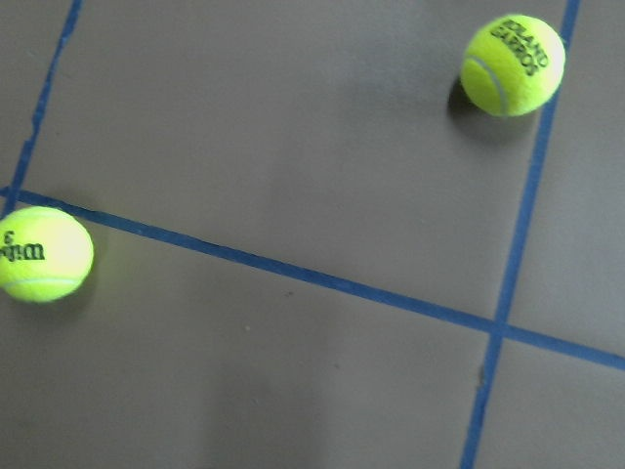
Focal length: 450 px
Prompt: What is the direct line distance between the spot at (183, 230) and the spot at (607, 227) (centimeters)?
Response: 33.1 cm

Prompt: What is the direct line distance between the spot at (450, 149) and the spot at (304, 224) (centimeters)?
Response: 13.0 cm

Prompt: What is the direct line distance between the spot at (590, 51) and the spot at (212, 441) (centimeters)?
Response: 42.5 cm

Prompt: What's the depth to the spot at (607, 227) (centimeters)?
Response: 34.4 cm

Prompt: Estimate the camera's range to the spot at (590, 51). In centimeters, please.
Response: 35.6 cm

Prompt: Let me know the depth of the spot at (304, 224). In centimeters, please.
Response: 35.8 cm

